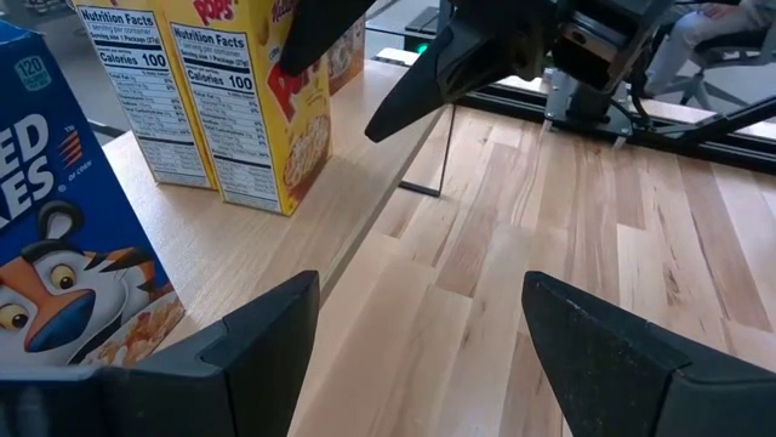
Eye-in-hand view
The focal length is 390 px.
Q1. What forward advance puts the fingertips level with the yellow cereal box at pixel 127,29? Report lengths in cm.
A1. About 9.6 centimeters.

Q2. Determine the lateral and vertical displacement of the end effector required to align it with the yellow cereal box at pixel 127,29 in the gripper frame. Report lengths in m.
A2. Left: 0.128 meters and up: 0.077 meters.

